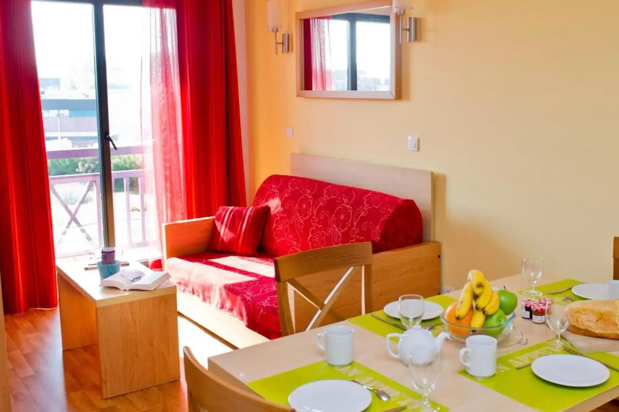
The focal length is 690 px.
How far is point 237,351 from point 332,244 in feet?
6.93

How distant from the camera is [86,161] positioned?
522 centimetres

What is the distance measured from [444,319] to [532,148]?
1.50 metres

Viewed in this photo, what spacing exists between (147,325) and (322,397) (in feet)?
6.78

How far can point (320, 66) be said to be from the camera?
4.64 m

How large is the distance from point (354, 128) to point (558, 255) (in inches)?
66.9

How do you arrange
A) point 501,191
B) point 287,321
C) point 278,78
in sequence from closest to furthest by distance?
point 287,321
point 501,191
point 278,78

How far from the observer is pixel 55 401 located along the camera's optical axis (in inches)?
137

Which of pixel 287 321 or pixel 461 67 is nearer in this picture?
pixel 287 321

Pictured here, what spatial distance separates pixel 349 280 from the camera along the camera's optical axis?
2940 mm

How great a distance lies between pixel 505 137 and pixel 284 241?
1.65 metres

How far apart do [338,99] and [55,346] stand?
7.48 feet

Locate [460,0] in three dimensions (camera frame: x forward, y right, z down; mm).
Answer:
(3516, 795, -1083)

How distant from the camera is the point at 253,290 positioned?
3.74 m

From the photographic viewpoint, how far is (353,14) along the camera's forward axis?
167 inches

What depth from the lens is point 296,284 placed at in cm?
259

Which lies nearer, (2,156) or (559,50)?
(559,50)

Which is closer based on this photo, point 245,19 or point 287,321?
point 287,321

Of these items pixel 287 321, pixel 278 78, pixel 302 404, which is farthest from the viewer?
pixel 278 78

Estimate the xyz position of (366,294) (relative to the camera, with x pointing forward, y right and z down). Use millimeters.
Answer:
(2740, 227, 350)

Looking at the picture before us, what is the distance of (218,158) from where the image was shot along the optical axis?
5.38 meters

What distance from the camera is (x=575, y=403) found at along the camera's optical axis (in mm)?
1608

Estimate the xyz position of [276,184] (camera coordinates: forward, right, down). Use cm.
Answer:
(474, -22, -15)
